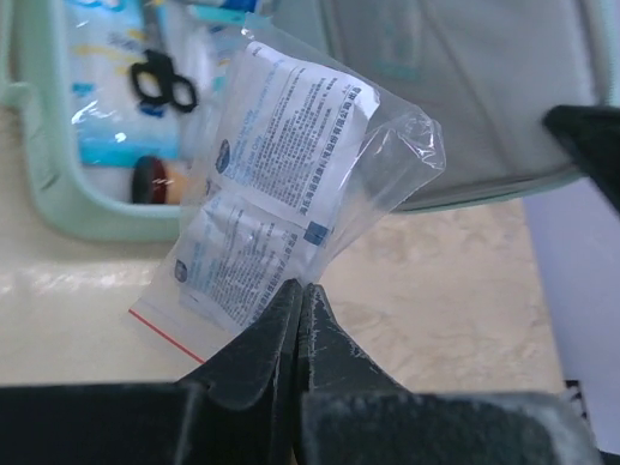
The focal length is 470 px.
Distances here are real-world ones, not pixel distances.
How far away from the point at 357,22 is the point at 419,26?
3.16 inches

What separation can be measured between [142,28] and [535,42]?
286mm

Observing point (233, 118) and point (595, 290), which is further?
point (595, 290)

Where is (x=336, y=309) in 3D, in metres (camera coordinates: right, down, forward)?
(0.026, 0.074, 0.452)

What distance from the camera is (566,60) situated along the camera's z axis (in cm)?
22.3

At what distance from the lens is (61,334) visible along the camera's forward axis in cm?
30.3

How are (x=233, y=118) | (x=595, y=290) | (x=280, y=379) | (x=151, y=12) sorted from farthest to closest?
1. (x=595, y=290)
2. (x=151, y=12)
3. (x=233, y=118)
4. (x=280, y=379)

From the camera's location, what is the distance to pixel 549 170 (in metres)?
0.245

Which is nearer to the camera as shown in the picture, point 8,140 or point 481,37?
point 481,37

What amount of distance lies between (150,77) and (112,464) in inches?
14.35

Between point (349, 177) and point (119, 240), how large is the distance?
231 mm

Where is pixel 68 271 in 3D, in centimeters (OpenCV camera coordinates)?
(-15.8, 2.5, 31.3)

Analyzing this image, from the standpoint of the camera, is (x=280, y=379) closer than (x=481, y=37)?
Yes

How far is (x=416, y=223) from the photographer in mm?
564

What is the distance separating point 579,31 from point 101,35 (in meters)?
0.308

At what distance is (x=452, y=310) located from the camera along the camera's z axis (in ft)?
1.868

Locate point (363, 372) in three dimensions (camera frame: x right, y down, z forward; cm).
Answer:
(0.9, 2.4, 8.0)

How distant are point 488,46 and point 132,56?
252 mm

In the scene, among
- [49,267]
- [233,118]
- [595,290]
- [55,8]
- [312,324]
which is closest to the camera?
[312,324]

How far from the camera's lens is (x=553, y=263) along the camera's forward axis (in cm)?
74.3

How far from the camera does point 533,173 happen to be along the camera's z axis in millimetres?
252

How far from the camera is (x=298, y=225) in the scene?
0.490 feet

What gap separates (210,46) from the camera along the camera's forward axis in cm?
39.4
